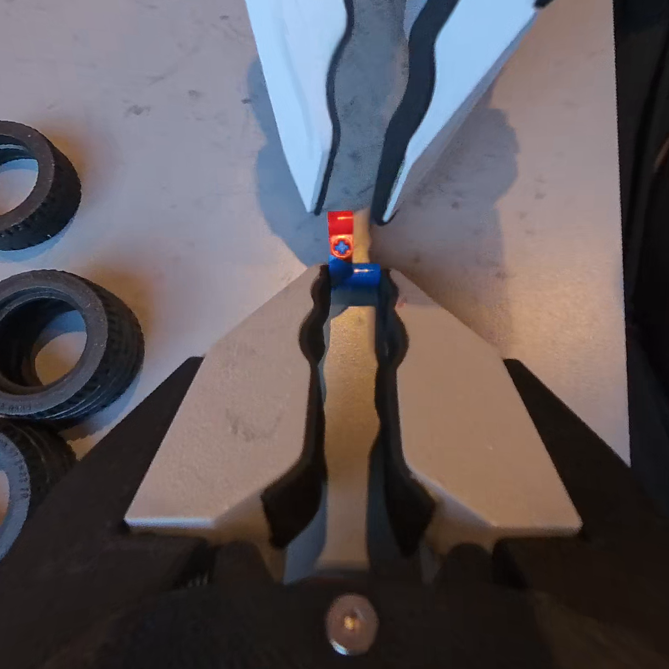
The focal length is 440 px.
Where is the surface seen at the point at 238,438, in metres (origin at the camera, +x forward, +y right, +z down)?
(0.079, -0.016, 0.018)

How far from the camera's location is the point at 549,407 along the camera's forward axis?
0.269 feet

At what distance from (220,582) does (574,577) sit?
46 millimetres

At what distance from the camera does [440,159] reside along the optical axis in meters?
0.162

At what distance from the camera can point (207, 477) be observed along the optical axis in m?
0.073

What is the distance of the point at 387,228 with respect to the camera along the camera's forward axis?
157mm

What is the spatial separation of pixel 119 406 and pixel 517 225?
15.0 cm

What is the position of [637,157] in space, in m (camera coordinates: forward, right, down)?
(0.251, 0.183, -0.108)

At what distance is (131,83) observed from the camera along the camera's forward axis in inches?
6.72

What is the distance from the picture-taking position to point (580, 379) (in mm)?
146

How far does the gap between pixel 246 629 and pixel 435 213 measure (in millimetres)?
140

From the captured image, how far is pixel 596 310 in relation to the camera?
150 mm

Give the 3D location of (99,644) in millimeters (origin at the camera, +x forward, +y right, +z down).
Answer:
(51, -25, 33)

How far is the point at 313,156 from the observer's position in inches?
4.45

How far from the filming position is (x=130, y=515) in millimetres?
68
